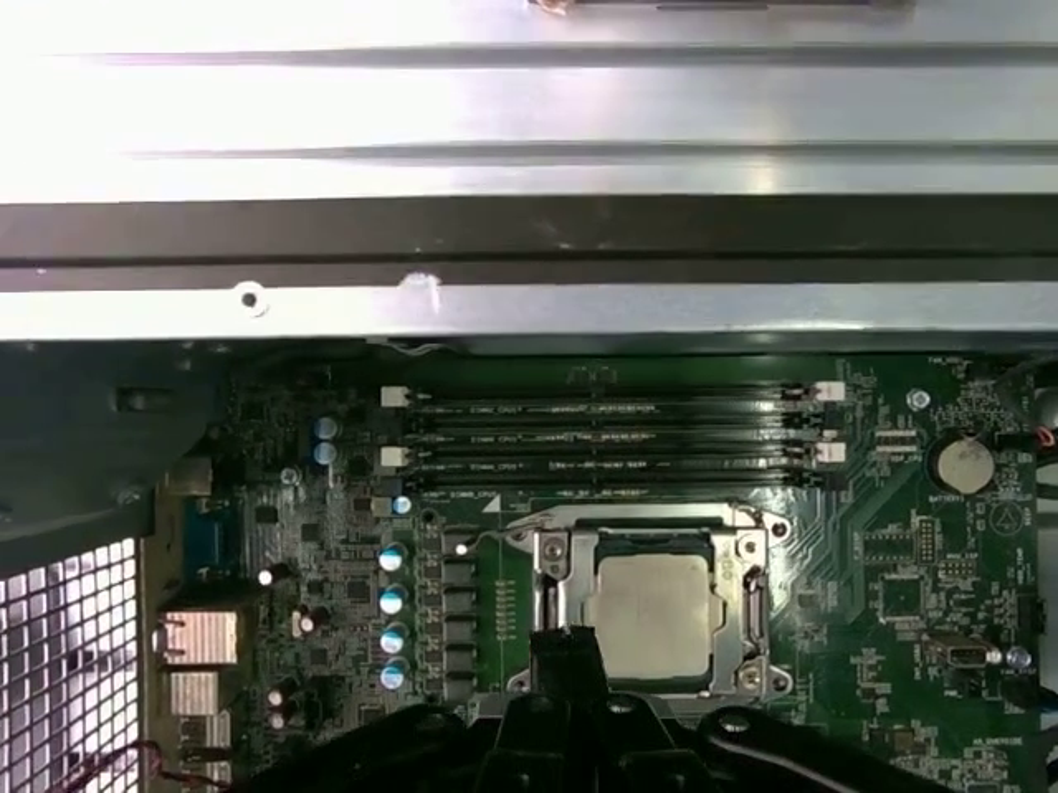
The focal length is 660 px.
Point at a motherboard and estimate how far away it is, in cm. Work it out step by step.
Position in the image: (795, 537)
Endpoints: (191, 564), (1034, 575)
Span in the image = √((1034 − 191)² + (575 − 564)²) = 843 px
Actual span ≈ 30.3 cm
Depth = focal length × actual span ÷ span in the image = 660 × 30.3 ÷ 843 = 23.7 cm
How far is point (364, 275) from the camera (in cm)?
8.8
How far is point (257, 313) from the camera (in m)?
0.088
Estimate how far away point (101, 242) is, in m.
0.087
